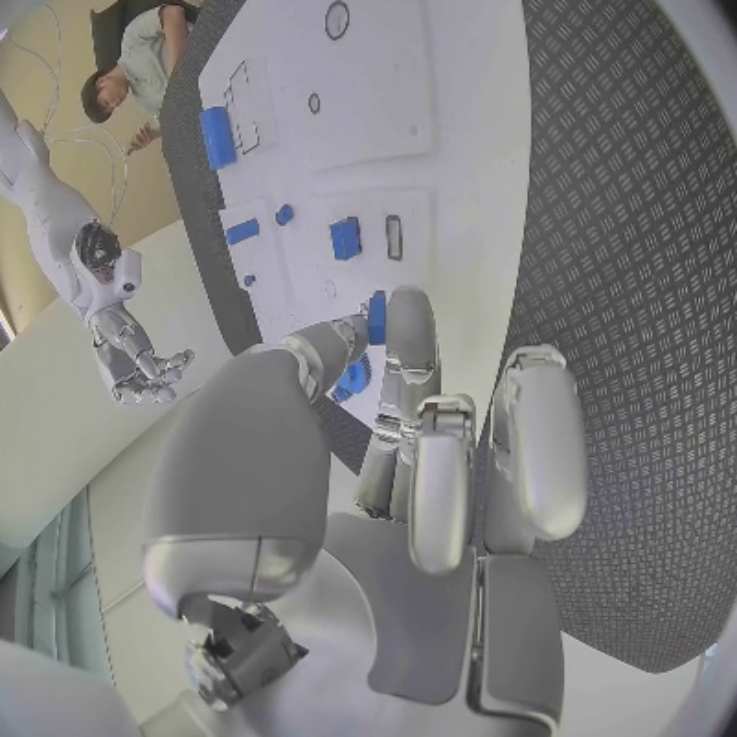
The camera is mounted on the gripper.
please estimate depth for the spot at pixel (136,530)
713 mm
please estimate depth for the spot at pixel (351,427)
340 mm
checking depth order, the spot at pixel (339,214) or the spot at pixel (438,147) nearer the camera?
The spot at pixel (438,147)
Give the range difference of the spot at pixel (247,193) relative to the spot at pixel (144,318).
-853 mm
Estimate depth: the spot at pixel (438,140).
108 mm
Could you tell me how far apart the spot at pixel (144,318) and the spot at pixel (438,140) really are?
1699 mm
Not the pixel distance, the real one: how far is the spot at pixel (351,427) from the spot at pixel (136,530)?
1182 mm
